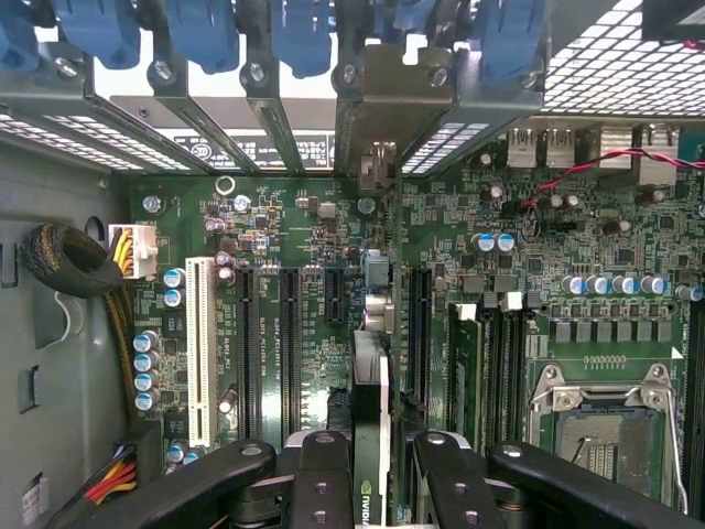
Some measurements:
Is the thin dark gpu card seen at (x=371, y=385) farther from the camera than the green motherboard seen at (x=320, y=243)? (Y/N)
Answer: N
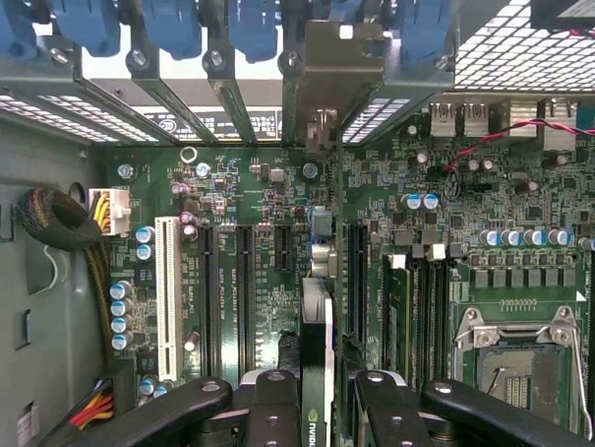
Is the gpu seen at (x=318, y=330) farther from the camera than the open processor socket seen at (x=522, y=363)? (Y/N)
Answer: N
